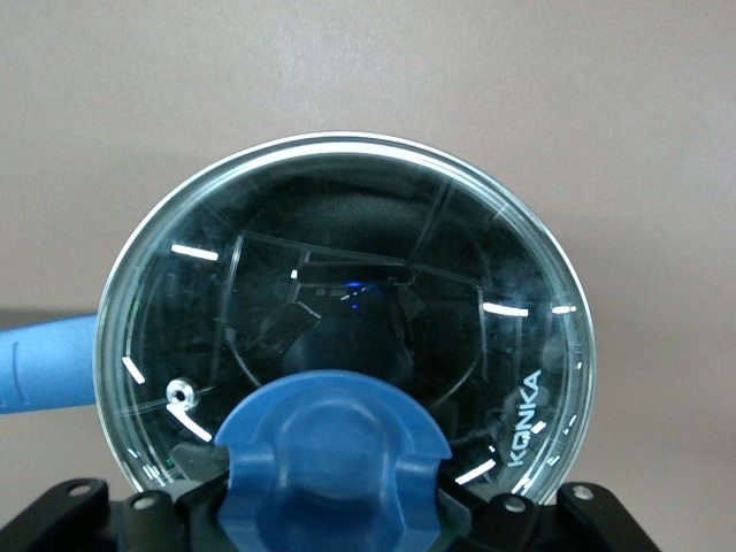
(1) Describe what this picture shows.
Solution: A gripper is at the blue knob of a round, clear glass lid on a pan with a blue handle, resting on a plain beige surface.
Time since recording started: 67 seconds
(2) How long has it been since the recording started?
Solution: 67 seconds
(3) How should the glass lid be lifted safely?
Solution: Grip it firmly by its knob and lift it straight up, taking care not to knock the glass.
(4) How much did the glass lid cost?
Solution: Can't tell from the photo.
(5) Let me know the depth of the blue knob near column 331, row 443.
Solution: 12.4 centimeters
